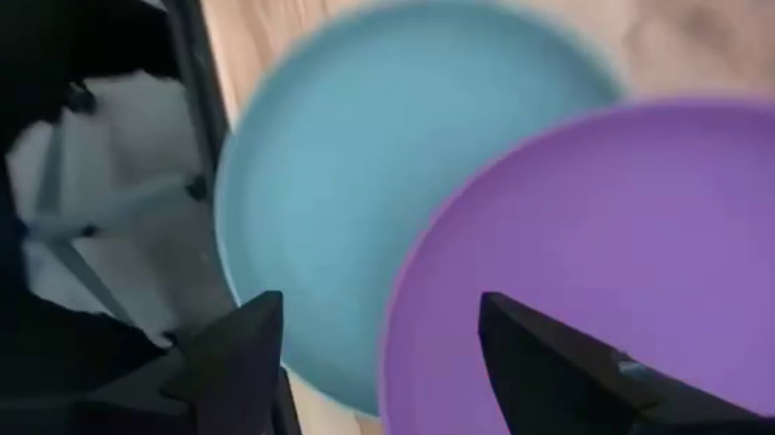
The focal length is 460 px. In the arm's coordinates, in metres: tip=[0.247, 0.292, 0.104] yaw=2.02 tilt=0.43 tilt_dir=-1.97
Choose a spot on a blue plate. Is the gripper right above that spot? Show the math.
Blue plate: at (440, 74)
Where the gripper would land: (417, 271)
Error right in the picture ≈ 0.004 m
Error up in the picture ≈ 0.082 m
Picture right, in the arm's axes = (cos(yaw), sin(yaw)) = (cos(2.02), sin(2.02)) = (-0.434, 0.901)
Picture up, in the arm's axes = (-sin(yaw), cos(yaw)) = (-0.901, -0.434)
Move = error right × picture right + error up × picture up = 0.004 × (-0.434, 0.901) + 0.082 × (-0.901, -0.434) = (-0.076, -0.032) m
Target = tip + move = (0.247, 0.292) + (-0.076, -0.032) = (0.171, 0.260) m
Distance to move = √((-0.076)² + (-0.032)²) = 0.082 m
Lined up (within 0.02 m)? 0.082 ≥ 0.02, so no
